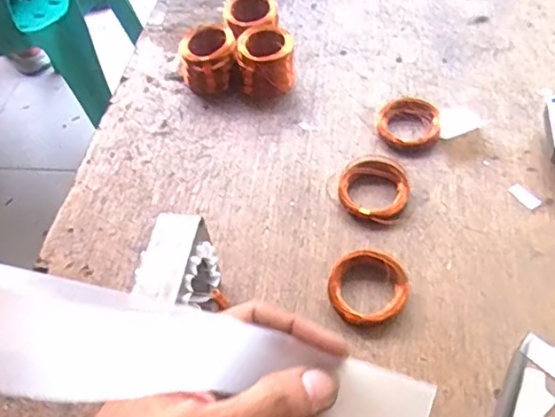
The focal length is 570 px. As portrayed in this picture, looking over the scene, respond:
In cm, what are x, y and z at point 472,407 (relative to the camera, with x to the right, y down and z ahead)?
(11.2, 11.4, 32.5)

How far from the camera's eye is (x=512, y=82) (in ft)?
1.630

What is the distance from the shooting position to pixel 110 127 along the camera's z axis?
507 mm

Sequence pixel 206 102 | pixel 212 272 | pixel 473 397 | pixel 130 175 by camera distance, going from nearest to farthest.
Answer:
1. pixel 473 397
2. pixel 212 272
3. pixel 130 175
4. pixel 206 102

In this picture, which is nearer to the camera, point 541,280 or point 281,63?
point 541,280

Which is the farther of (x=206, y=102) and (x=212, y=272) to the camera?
(x=206, y=102)

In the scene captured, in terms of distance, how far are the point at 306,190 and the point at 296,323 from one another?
0.623ft

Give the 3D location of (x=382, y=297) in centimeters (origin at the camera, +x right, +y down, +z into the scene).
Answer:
(6.9, 5.9, 37.5)

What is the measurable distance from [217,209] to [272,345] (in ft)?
0.626

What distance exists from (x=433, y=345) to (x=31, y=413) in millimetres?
250

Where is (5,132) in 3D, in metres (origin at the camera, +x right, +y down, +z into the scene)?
(-0.751, -0.209, 1.571)

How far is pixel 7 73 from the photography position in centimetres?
165.5

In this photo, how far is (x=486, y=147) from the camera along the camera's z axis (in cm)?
45.1

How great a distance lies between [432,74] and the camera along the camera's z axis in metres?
0.512

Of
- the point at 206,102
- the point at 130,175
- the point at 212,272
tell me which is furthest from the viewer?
the point at 206,102

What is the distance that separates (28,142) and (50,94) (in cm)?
14.9

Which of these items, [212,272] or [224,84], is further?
[224,84]

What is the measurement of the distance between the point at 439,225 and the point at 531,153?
10.3 centimetres

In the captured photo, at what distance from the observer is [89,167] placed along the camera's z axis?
474 millimetres

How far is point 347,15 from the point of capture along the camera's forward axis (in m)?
0.582

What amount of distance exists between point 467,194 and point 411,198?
42 mm

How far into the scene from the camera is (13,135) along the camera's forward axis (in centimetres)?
157.4

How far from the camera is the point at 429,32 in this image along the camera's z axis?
1.815 feet
